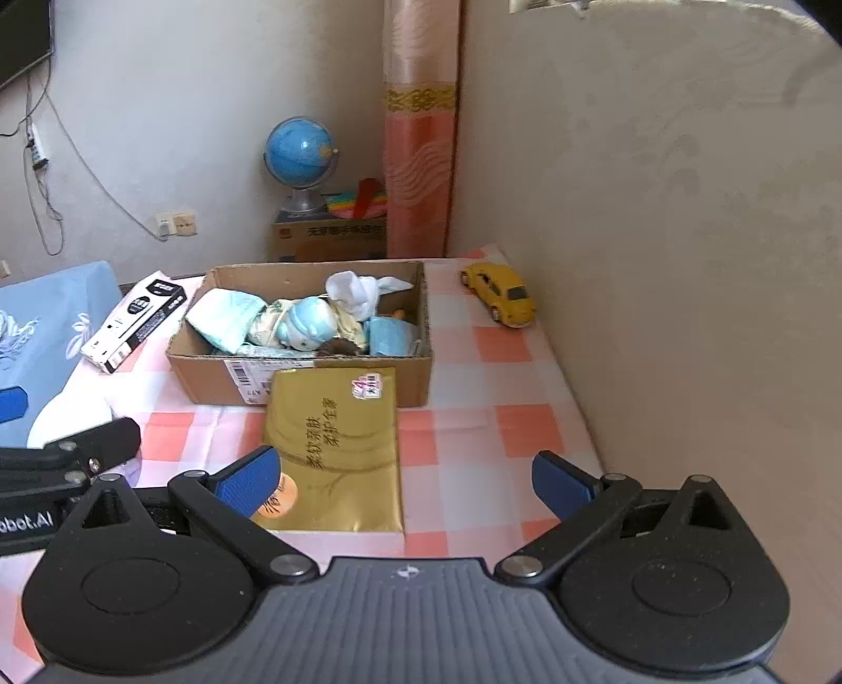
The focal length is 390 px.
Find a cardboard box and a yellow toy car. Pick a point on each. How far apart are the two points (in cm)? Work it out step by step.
Cardboard box: at (229, 381), depth ~ 30.9 cm
Yellow toy car: at (495, 283), depth ~ 42.7 cm
Difference in the image plane ~ 27.0 cm
Depth difference = 42.7 - 30.9 = 11.8 cm
Distance = sqrt(difference in the image plane**2 + depth difference**2) = sqrt(27.0**2 + 11.8**2) = 29.5 cm
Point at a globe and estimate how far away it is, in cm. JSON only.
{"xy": [299, 155], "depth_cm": 92.4}
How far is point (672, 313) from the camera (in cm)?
21.9
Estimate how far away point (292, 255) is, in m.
1.094
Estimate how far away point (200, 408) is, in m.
0.337
